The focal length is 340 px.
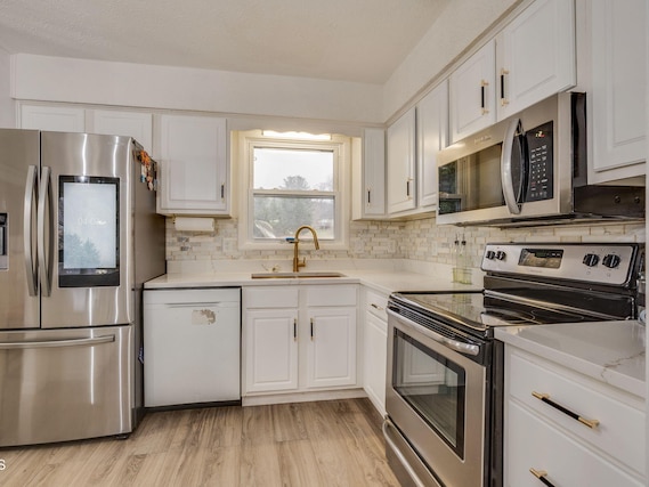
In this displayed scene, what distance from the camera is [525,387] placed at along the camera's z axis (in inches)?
38.9

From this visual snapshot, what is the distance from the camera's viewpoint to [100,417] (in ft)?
6.30

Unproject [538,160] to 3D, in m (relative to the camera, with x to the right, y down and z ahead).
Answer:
(0.76, -0.30, 1.23)

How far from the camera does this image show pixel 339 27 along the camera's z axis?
6.71 feet

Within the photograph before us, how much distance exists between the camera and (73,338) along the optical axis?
187 centimetres

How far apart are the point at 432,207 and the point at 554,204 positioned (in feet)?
3.23

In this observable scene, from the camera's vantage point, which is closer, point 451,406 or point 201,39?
point 451,406

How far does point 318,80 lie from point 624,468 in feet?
8.91

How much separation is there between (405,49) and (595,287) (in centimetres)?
184

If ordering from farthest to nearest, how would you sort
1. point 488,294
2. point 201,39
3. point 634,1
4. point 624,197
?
point 201,39, point 488,294, point 624,197, point 634,1

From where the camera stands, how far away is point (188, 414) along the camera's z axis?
7.38 ft

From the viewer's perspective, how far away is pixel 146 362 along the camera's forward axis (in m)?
2.20

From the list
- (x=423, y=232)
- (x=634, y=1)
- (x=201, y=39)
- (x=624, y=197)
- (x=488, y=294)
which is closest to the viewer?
(x=634, y=1)

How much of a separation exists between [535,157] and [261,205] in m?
2.17

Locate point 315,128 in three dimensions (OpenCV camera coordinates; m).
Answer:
(-0.08, -0.93, 2.71)

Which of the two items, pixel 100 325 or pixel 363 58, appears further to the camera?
pixel 363 58

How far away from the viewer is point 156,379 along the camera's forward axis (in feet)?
7.28

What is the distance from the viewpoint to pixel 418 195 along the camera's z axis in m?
2.29

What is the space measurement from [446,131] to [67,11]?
2.28 m

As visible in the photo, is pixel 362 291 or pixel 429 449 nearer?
pixel 429 449

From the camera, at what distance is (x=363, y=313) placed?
2470 millimetres

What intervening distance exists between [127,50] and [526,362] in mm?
2841

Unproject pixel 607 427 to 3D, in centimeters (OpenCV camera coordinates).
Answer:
(61, 40, 76)
